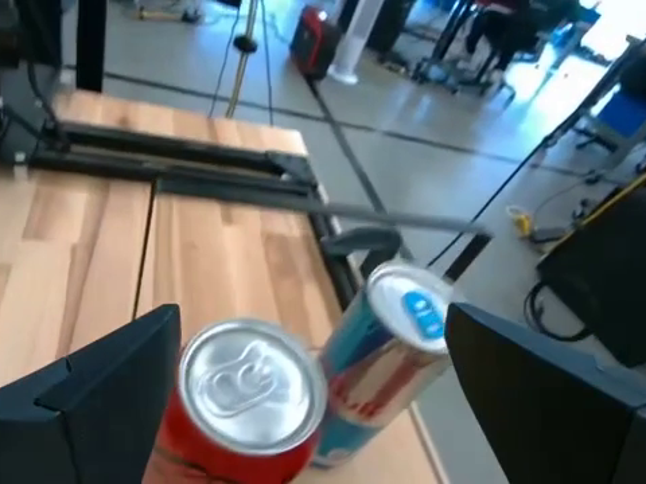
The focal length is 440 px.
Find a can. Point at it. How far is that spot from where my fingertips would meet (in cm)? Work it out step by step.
Where the fingertips would meet: at (319, 318), depth ≈ 10.9 cm
Can: at (384, 355), depth ≈ 18.7 cm
Forward = object depth - fingertip depth = 18.7 - 10.9 = 7.8 cm
Right of the fingertips ≈ 3.6 cm
Down from the fingertips ≈ 2.9 cm
Straight-line distance = sqrt(forward^2 + right^2 + down^2) = sqrt(7.8^2 + 3.6^2 + 2.9^2) = 9.1 cm
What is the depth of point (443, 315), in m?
0.197
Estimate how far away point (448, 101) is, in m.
4.025
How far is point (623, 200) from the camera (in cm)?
180.4
